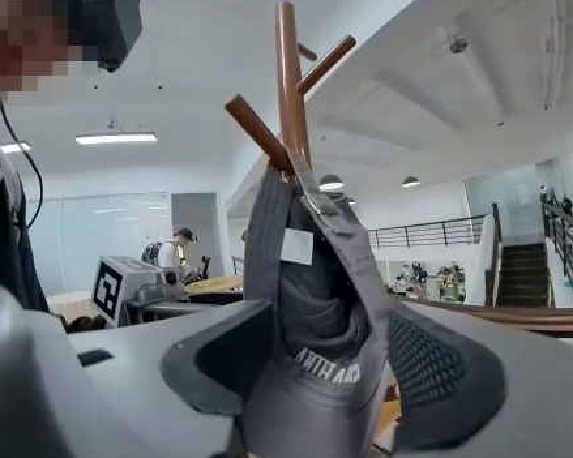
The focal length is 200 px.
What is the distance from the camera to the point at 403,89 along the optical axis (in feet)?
8.110

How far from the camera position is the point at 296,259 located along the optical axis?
0.618 feet

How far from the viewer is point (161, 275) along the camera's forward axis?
0.252 m

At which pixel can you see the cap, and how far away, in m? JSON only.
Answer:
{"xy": [319, 364], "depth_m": 0.182}

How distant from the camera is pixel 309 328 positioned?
188mm

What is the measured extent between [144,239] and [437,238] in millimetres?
7004

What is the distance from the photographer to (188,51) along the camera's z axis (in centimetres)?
193.8

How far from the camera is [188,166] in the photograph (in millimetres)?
3760

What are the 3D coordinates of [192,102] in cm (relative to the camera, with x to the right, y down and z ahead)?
(-167.0, -206.6, 290.1)

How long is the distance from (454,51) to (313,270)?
7.882ft

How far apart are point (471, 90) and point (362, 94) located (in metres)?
2.085

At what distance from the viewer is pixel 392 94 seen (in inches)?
104.91

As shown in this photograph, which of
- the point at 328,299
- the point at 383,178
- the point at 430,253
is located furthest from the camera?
the point at 383,178

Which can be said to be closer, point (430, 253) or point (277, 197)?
point (277, 197)

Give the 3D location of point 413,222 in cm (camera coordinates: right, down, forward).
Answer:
(388.1, -14.5, 531.0)

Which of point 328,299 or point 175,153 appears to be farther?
point 175,153

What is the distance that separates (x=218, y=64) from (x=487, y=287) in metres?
6.115

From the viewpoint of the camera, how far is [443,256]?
14.482 feet
